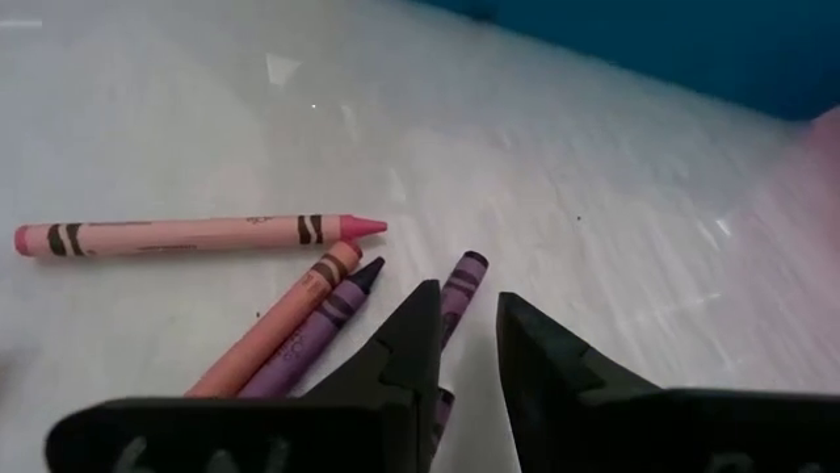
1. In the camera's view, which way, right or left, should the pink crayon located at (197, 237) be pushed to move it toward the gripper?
right
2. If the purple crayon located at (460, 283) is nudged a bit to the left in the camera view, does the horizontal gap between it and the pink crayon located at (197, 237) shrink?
yes
